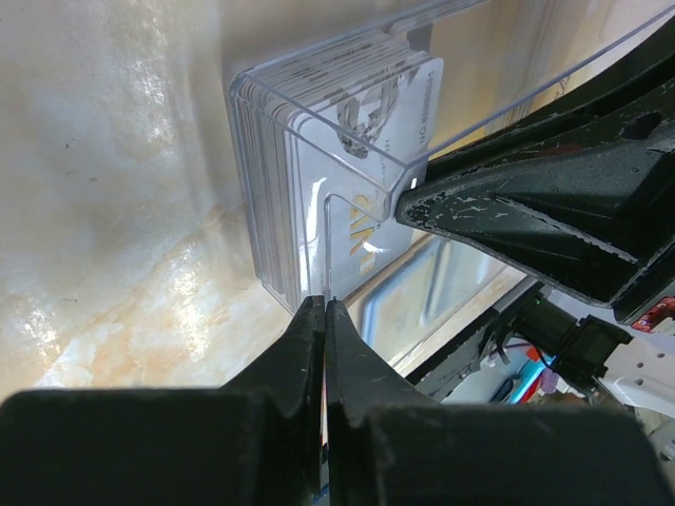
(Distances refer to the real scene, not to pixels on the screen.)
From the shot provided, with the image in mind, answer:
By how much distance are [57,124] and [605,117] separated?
141mm

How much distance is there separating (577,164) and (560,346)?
20.10 inches

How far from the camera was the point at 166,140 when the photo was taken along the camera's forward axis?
0.123m

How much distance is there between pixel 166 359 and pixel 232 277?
0.134 feet

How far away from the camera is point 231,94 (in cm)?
12.6

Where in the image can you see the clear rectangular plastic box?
(250, 158)

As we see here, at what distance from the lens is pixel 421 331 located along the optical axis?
13.65 inches

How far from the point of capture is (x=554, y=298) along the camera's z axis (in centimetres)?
65.5

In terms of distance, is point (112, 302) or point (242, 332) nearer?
point (112, 302)

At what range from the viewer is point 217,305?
0.579 ft

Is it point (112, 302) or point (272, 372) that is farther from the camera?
point (112, 302)

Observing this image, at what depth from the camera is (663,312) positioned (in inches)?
5.57

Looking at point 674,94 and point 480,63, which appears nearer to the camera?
point 674,94

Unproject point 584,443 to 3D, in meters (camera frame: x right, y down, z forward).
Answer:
(0.017, 0.013, 0.031)

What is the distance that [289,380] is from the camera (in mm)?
81

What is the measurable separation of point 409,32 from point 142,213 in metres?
0.104

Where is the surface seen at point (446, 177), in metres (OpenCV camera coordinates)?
(0.037, -0.026, 0.157)

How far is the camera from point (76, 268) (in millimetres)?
124
